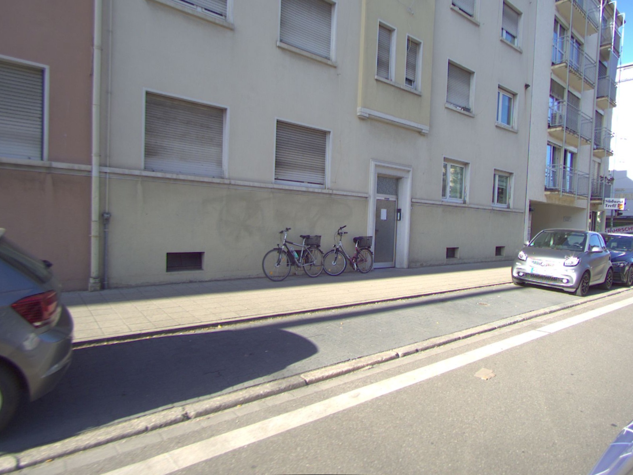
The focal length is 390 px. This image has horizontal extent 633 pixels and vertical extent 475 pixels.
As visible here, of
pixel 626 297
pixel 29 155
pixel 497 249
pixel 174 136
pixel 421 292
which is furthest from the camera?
pixel 497 249

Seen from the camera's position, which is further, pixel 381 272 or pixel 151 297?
pixel 381 272

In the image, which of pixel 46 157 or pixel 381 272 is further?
pixel 381 272

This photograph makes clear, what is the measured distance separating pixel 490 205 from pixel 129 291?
12749mm

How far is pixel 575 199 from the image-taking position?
20.2 m

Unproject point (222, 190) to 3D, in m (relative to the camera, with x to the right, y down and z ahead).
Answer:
(-1.96, -0.95, 8.26)

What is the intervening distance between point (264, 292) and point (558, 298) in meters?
6.36

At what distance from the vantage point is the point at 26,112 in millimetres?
6319

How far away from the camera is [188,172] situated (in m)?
7.94

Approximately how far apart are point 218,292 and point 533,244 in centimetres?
809

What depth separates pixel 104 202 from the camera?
693cm

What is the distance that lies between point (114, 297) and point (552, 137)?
19097 millimetres

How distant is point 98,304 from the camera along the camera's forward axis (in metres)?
5.90

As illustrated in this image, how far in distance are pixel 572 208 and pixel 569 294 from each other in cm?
1648

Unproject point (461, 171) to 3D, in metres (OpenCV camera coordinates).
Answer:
(5.19, -2.28, 13.99)

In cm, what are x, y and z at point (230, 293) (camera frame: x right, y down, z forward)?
(-153, 96, 699)

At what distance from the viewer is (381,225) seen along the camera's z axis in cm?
1272

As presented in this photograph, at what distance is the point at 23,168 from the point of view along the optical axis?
6.21m

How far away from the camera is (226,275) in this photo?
8.41 m

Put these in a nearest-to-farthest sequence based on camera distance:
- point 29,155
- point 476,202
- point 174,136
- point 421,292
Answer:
1. point 29,155
2. point 174,136
3. point 421,292
4. point 476,202

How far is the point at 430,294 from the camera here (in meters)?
8.23

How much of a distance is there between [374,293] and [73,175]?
5.74 m

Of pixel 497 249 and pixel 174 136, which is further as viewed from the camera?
pixel 497 249
